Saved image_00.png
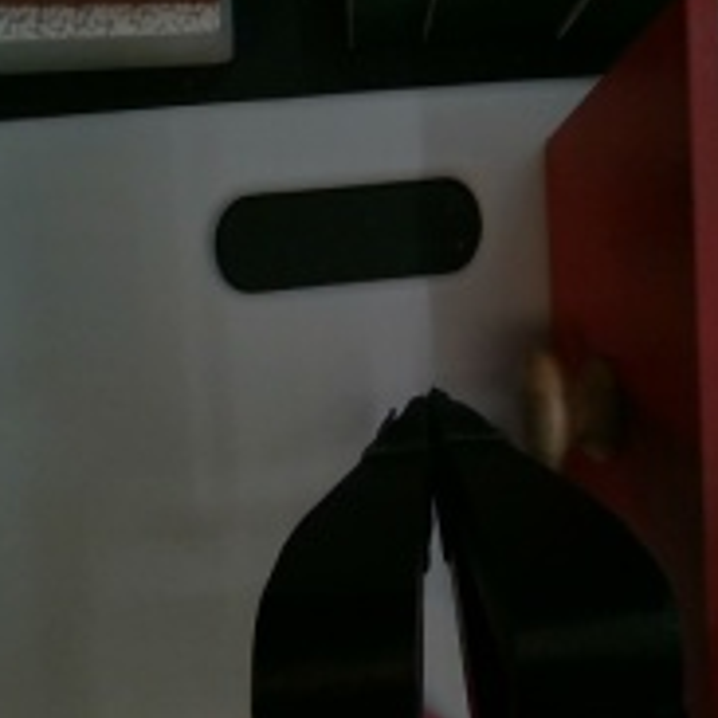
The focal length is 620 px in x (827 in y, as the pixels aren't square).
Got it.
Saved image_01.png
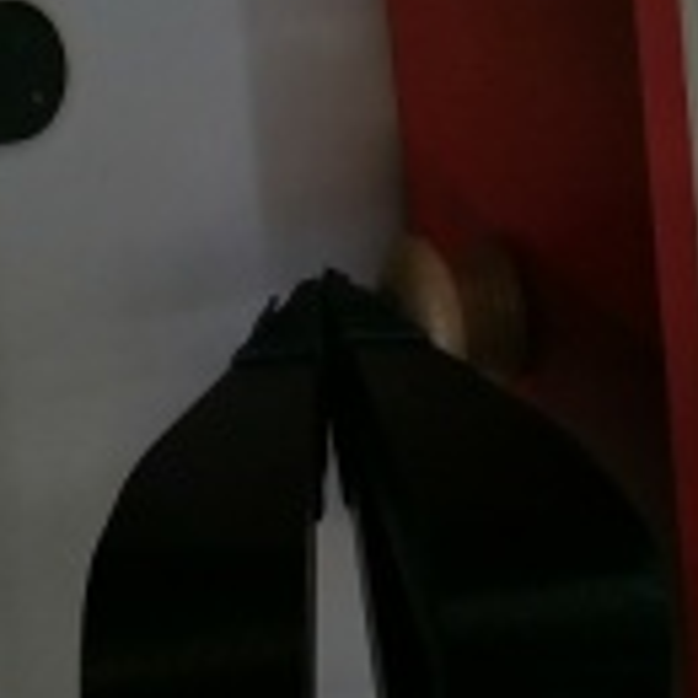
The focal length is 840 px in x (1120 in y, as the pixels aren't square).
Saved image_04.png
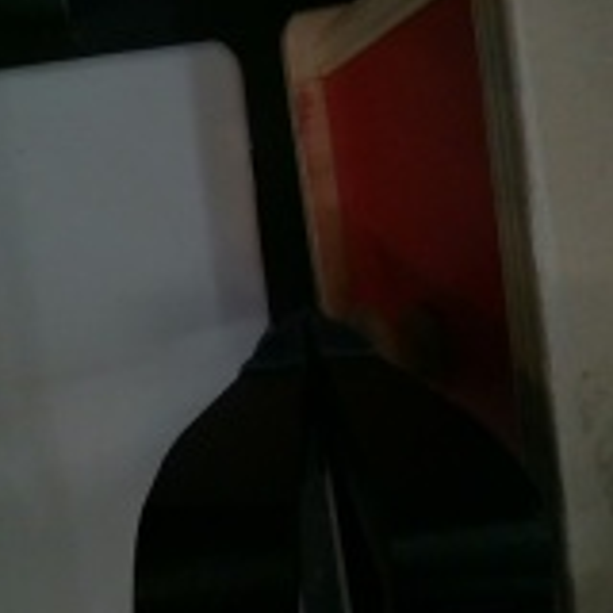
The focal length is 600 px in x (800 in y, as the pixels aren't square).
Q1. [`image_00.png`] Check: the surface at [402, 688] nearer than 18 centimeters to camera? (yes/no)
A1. Yes.

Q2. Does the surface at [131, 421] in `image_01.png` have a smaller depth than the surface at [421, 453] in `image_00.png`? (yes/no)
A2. No.

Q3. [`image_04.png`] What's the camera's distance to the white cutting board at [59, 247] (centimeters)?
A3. 16.9 centimeters.

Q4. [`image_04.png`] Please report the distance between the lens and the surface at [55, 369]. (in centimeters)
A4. 16.9 centimeters.

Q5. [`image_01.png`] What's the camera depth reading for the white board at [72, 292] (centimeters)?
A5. 17.7 centimeters.

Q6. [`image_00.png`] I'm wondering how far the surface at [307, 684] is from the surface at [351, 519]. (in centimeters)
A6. 2.3 centimeters.

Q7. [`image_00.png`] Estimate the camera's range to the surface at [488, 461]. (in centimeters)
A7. 10.5 centimeters.

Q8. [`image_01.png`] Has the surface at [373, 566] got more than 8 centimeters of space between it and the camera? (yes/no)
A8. Yes.

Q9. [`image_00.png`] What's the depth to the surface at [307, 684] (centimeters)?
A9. 7.1 centimeters.

